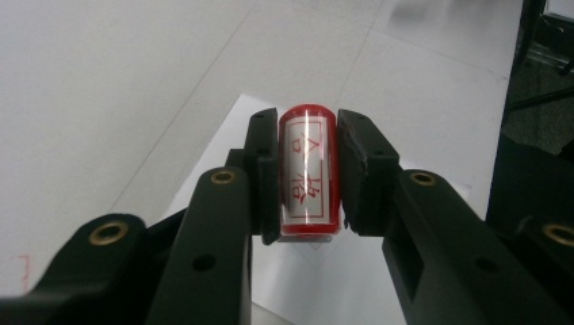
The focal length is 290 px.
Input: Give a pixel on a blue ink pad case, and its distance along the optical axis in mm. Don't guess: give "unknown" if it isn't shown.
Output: unknown
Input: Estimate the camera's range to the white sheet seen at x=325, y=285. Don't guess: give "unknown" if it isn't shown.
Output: 154 millimeters
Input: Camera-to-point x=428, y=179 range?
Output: 80 millimeters
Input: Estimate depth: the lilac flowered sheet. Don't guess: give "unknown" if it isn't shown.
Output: unknown
